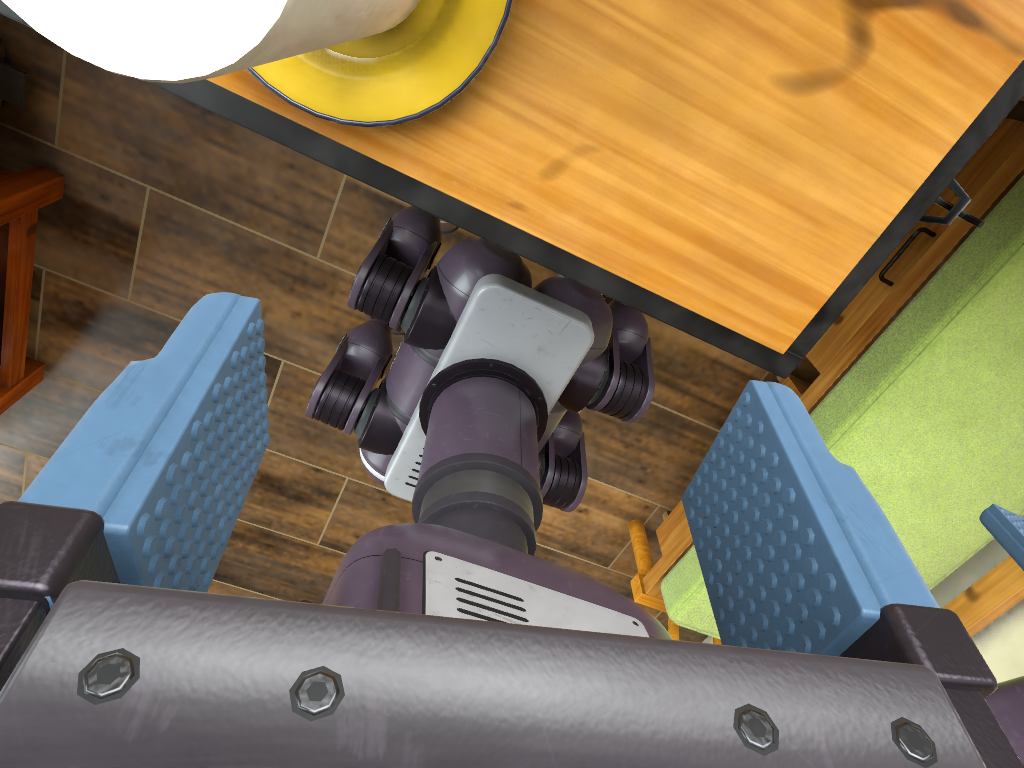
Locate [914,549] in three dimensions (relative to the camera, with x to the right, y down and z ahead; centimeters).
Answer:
(88.3, 36.3, 136.8)

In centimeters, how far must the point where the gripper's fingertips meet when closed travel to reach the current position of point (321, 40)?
18.2

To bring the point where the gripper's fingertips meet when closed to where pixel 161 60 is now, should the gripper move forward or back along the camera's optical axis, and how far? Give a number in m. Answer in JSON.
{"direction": "forward", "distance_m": 0.038}

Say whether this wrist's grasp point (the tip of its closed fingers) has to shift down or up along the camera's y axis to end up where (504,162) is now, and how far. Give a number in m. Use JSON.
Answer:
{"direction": "up", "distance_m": 0.167}

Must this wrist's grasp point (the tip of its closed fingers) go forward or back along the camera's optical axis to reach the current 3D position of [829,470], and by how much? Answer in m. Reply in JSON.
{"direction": "back", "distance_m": 0.024}

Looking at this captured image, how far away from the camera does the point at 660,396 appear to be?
5.434ft

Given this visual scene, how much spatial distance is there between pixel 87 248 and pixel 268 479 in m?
0.746

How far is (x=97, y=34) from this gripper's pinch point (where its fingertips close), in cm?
15.0

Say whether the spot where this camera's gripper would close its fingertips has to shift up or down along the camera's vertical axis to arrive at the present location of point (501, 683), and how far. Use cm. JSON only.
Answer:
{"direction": "down", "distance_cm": 2.4}

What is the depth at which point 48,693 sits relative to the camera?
52 mm

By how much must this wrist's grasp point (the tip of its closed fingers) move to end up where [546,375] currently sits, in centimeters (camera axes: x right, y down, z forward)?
(5.4, -1.8, 79.3)

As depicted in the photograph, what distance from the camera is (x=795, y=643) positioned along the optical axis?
0.099 m

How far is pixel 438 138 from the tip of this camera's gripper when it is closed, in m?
0.365

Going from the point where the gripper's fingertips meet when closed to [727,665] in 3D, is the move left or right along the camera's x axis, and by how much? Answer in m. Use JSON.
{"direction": "right", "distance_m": 0.026}

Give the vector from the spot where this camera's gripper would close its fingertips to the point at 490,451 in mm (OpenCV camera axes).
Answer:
(-23, 76, 623)

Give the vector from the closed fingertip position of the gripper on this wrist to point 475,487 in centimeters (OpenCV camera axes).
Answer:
(-3.9, 11.3, 58.1)

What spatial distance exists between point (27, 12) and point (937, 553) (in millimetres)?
1680

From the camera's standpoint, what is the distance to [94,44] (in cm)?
16.7

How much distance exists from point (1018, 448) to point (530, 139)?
128.6 centimetres

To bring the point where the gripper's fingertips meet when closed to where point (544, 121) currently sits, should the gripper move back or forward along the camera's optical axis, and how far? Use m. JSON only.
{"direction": "forward", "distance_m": 0.308}
